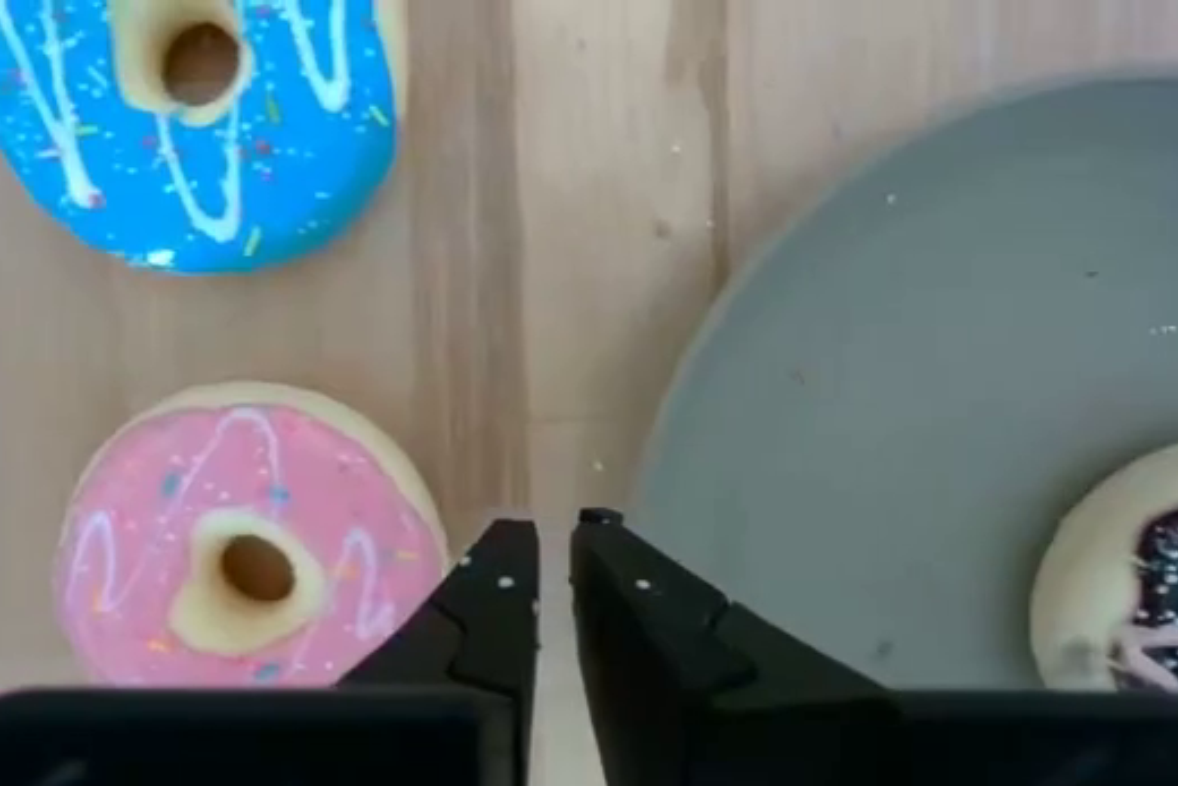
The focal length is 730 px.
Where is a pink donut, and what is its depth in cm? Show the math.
Location: (248, 485)
Opposite edges: (64, 534), (442, 534)
Apparent size = 442 - 64 = 378 px
True size ≈ 7.6 cm
Distance from the camera = focal length * true size / apparent size = 730 * 7.6 / 378 = 14.7 cm
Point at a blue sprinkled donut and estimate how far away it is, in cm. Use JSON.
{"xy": [209, 191], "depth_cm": 13.3}
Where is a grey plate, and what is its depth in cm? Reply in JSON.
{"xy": [943, 361], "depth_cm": 16.6}
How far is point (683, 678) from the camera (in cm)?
6.2
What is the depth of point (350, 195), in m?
0.141
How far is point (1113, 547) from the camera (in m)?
0.156
